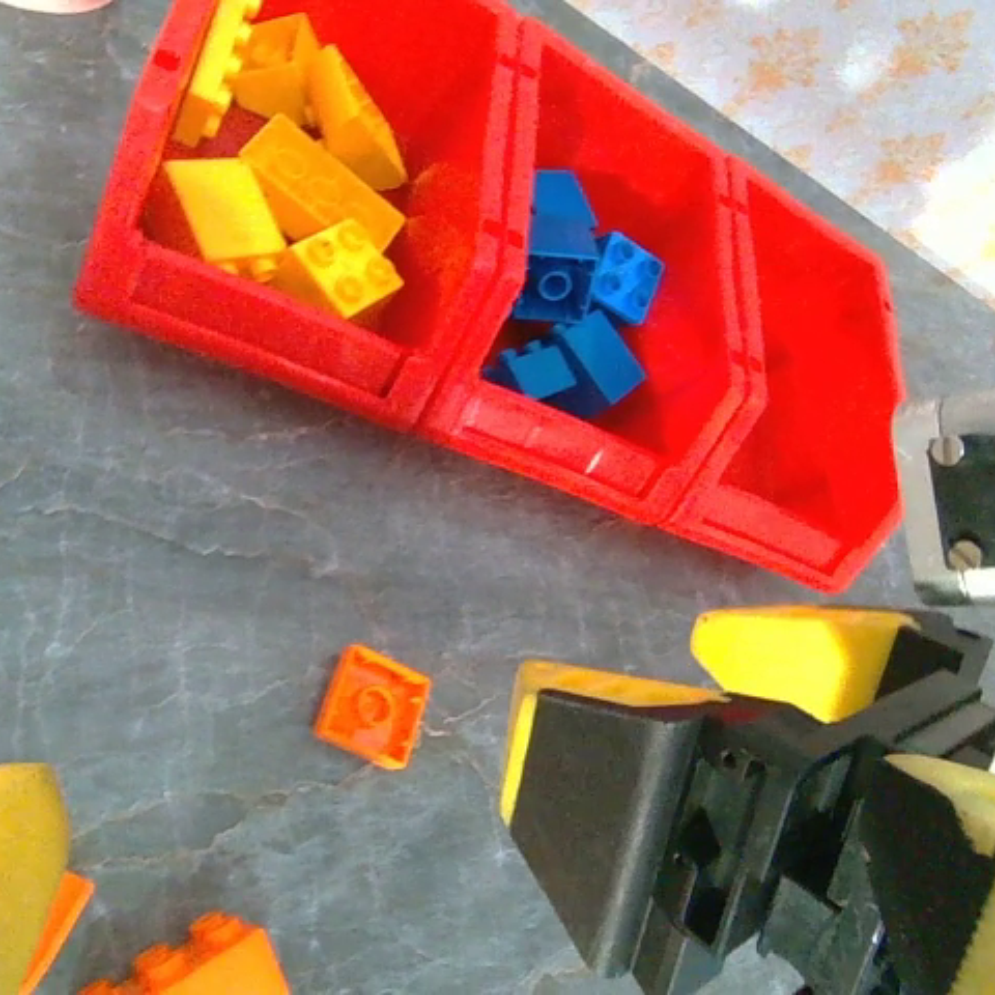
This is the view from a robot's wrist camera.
Sweeping your eyes right to left across the picture, which one do you see second, the blue legos at pixel (566, 291) or the yellow legos at pixel (295, 197)? the yellow legos
A puck slides from the yellow legos at pixel (295, 197) horizontally toward the left border of the image. Will it go over the image's central vertical line? no
If this image is rotated 90 degrees counterclockwise, would the blue legos at pixel (566, 291) end up below or above the gripper? above
